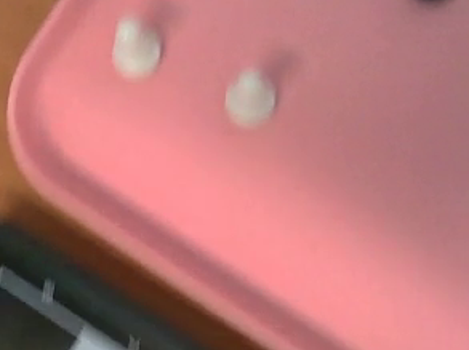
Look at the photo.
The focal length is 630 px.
Camera distance of the pink tray at [442, 230] (centimeters)? No need to be exact. Answer: 19
how far between the pink tray at [442, 230] and the white pawn at [136, 42]
In centimeters, please. No need to be exact. Answer: 11
